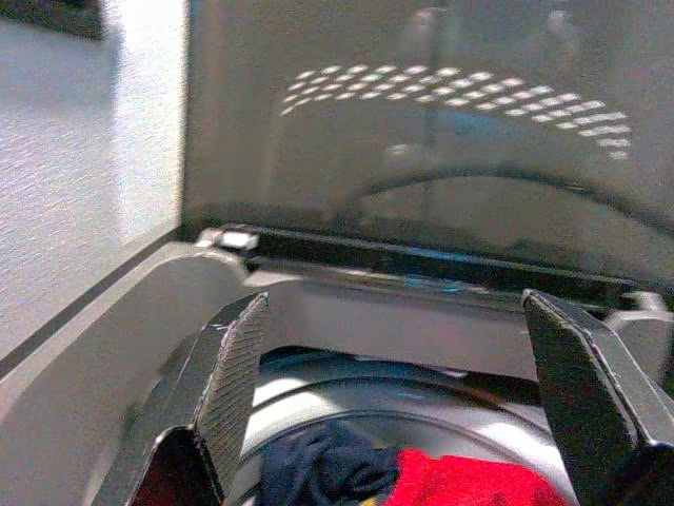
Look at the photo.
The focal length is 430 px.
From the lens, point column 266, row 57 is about thirty-three centimetres away.
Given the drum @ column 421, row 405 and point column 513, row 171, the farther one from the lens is the drum @ column 421, row 405.
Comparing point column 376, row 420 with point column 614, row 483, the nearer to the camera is point column 614, row 483.
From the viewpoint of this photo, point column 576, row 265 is thirty-nine centimetres away.
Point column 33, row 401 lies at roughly nineteen centimetres from the camera.
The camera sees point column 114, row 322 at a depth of twenty-five centimetres.
